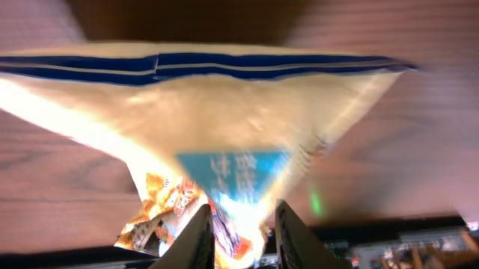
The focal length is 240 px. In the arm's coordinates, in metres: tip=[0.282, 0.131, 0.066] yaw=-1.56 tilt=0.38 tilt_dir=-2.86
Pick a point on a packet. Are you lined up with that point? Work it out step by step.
Packet: at (217, 115)
Spot straight below the gripper: (224, 98)
Error right in the image: about -0.005 m
Error up in the image: about -0.013 m
Image right, in the arm's axes = (cos(yaw), sin(yaw)) = (cos(-1.56), sin(-1.56)) = (0.011, -1.000)
Image up, in the arm's axes = (-sin(yaw), cos(yaw)) = (1.000, 0.011)
Move = error right * image right + error up * image up = -0.005 * (0.011, -1.000) + (-0.013) * (1.000, 0.011) = (-0.013, 0.005) m
New position = tip + move = (0.282, 0.131) + (-0.013, 0.005) = (0.269, 0.136) m
Length of the move = sqrt((-0.013)^2 + 0.005^2) = 0.014 m
Lined up (within 0.02 m)? 0.014 < 0.02, so yes
